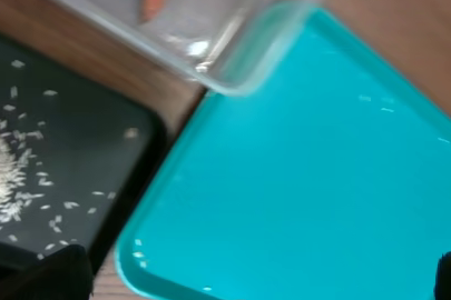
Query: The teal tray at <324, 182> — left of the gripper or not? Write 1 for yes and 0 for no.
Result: 0
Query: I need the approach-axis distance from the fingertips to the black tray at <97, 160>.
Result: 18.6 centimetres
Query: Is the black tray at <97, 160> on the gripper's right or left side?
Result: Left
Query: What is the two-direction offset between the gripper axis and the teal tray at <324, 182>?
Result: Right 6.2 centimetres, down 13.5 centimetres
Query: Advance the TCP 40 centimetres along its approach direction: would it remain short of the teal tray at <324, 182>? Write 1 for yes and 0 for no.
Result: 0
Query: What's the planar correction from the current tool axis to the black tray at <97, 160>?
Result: Left 13.7 centimetres, down 7.5 centimetres
